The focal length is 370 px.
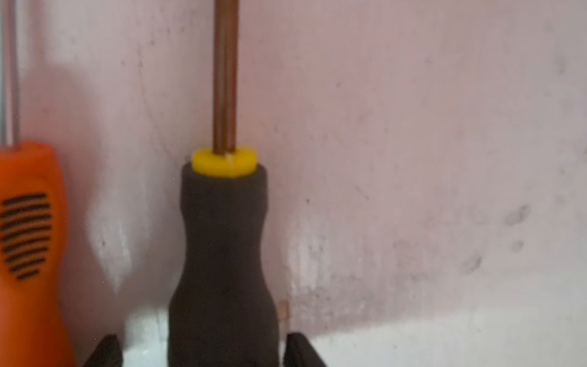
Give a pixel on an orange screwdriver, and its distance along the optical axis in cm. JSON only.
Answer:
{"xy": [7, 271], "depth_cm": 6.3}

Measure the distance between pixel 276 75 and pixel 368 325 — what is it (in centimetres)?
6.8

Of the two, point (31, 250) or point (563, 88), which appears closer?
point (31, 250)

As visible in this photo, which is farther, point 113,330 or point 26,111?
point 113,330

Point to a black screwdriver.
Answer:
(222, 271)

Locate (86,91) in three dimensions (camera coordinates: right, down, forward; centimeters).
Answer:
(-4.4, -1.8, 7.0)

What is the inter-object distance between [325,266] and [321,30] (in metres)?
0.05

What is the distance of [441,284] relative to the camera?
10.9 centimetres

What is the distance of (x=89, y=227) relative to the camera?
3.20 inches

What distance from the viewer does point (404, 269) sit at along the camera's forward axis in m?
0.10

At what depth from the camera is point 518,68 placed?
0.09 metres

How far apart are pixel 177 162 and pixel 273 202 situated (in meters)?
0.03

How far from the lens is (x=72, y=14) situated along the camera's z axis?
6.4 centimetres

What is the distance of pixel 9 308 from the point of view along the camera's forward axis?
0.07 m

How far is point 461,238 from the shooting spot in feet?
0.34

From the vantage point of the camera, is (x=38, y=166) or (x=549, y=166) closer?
(x=38, y=166)

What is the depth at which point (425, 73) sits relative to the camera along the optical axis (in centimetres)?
8.6

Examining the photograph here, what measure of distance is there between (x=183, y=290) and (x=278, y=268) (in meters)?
0.03

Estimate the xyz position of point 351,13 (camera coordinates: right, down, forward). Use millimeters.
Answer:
(12, -33, 78)
